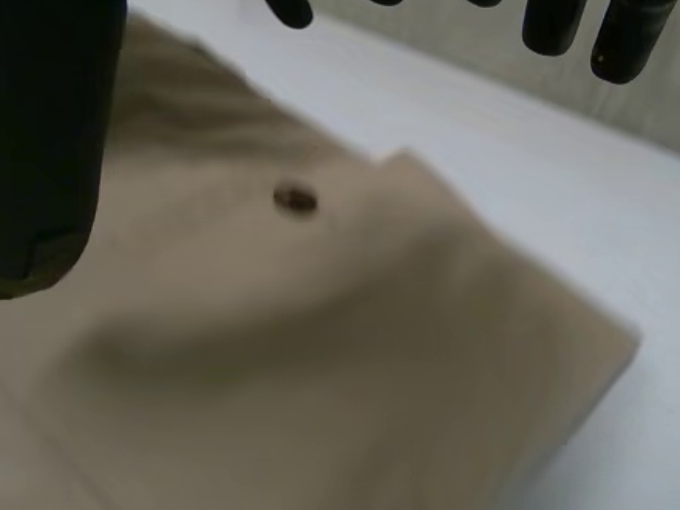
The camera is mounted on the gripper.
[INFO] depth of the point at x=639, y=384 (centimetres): 27.1
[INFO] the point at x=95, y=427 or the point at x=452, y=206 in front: point at x=95, y=427
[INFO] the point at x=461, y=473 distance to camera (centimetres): 21.8
